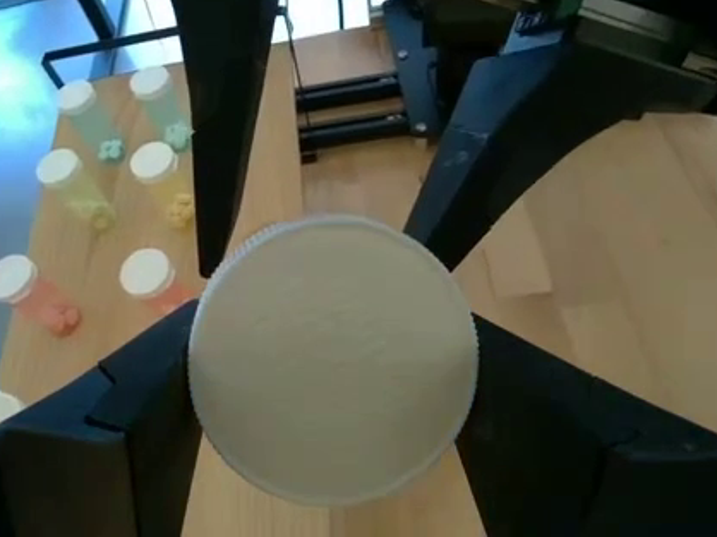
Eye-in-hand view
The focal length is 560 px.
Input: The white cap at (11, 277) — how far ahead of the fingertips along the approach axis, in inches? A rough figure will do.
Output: 7
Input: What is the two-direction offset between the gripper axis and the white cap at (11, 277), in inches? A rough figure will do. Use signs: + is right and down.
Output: [-6, 3]
